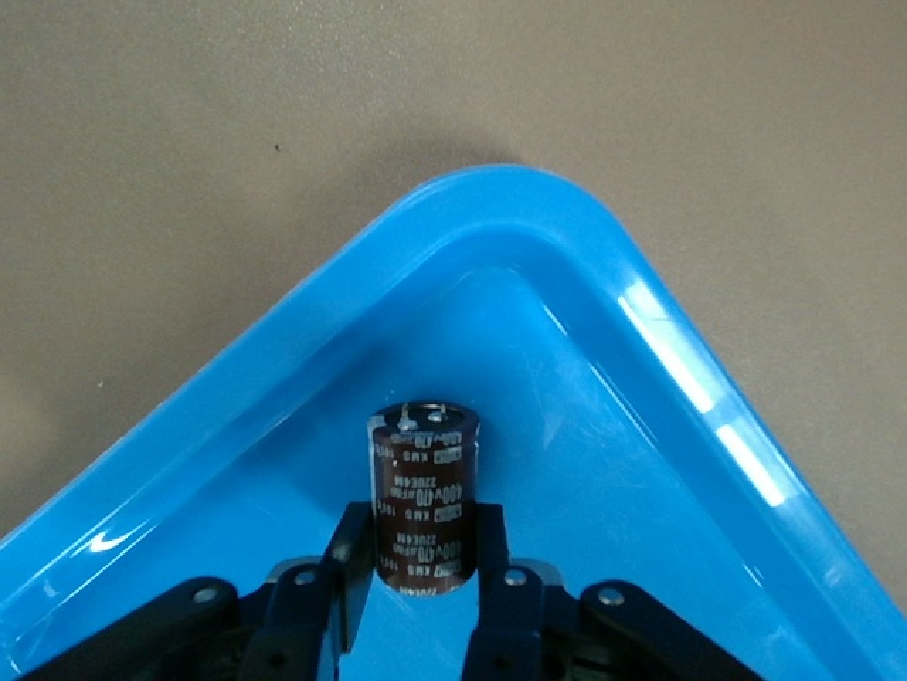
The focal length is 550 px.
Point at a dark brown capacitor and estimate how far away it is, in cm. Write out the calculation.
Location: (421, 490)
Edge pixels: (423, 400), (423, 595)
Apparent size = 595 − 400 = 195 px
Physical size ≈ 5.3 cm
Depth = focal length × physical size / apparent size = 550 × 5.3 / 195 = 14.9 cm
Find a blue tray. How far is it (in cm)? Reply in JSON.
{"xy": [496, 213], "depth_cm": 12.3}
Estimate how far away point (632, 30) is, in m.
0.143
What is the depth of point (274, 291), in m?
0.159
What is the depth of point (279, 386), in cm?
13.3
